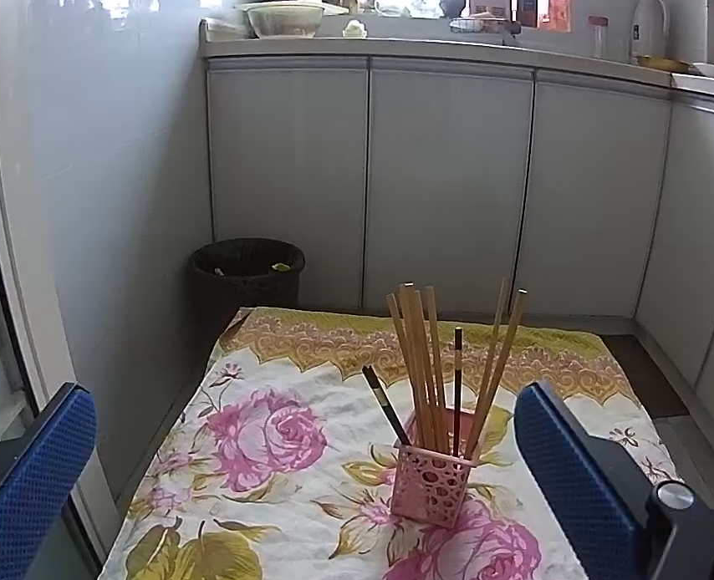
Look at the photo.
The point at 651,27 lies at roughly 137.4 cm from the camera.
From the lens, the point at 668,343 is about 116.7 cm away.
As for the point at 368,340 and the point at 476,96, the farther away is the point at 476,96.
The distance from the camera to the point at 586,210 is 124.3 cm.
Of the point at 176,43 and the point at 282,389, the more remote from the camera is the point at 176,43.
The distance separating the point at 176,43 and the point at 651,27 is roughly 149.8 cm.
